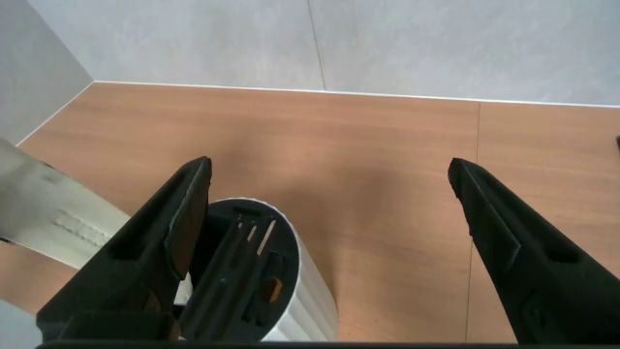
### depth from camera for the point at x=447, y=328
37.0 centimeters

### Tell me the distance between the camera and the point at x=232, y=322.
23.6 centimeters

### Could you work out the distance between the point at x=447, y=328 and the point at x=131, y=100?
95.0 centimeters

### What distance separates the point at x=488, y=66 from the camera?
56.7 centimeters

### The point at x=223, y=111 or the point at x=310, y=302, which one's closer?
The point at x=310, y=302

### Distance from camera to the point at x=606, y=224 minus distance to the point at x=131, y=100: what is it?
-50.0 centimeters

